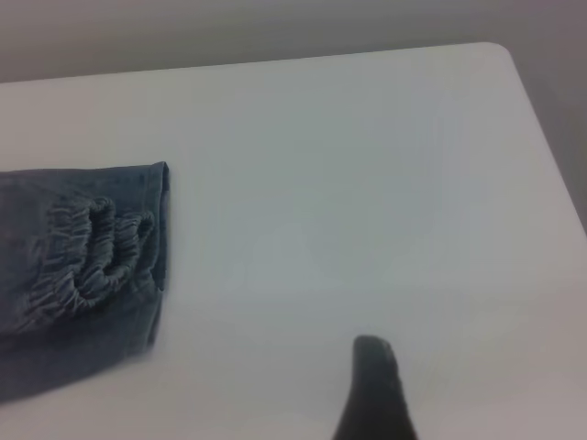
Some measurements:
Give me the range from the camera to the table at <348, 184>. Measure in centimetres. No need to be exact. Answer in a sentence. The photo places the table at <348, 184> at a depth of 57 cm.
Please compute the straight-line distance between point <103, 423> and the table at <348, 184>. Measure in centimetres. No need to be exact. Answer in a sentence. A straight line from point <103, 423> to the table at <348, 184> would be 31 cm long.
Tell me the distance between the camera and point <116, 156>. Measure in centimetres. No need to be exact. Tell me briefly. Along the camera's viewing axis, point <116, 156> is 64 cm out.
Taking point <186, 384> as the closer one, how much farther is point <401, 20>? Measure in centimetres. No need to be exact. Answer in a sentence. The front-to-back separation from point <186, 384> back to point <401, 20> is 28 cm.
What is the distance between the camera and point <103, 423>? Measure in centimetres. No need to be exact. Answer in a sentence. From the viewpoint of this photo, point <103, 423> is 44 cm away.
